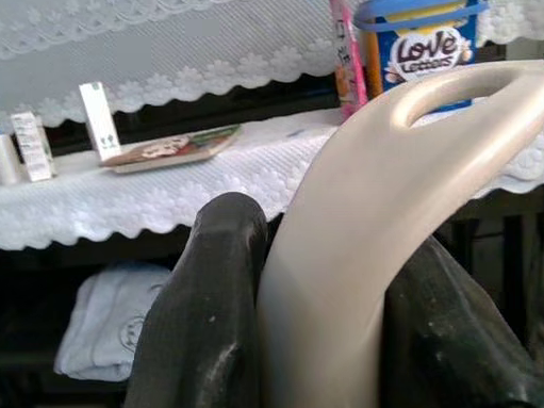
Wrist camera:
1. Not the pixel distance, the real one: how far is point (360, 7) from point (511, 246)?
roughly 494 millimeters
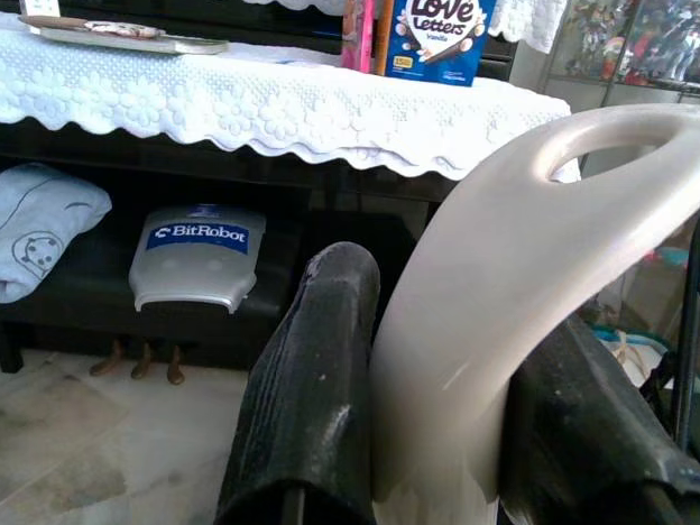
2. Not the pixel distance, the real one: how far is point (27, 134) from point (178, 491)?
roughly 685 millimeters
